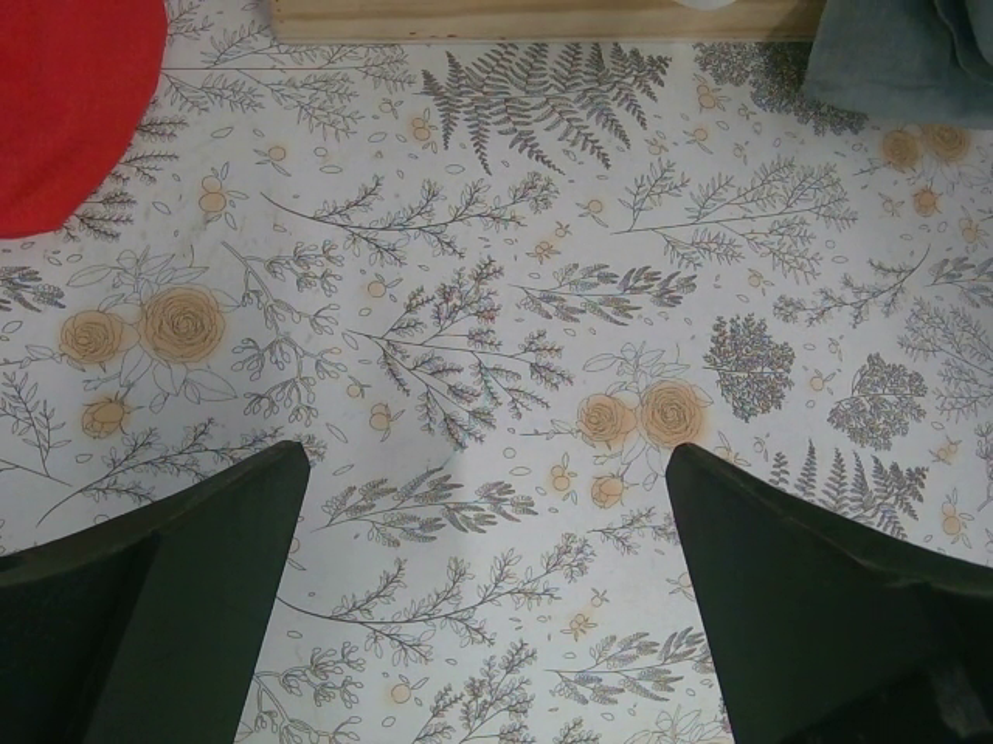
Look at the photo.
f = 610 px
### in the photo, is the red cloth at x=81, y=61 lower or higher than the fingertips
higher

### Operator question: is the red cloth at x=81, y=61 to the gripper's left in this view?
yes

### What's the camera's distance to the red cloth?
~27.8 cm

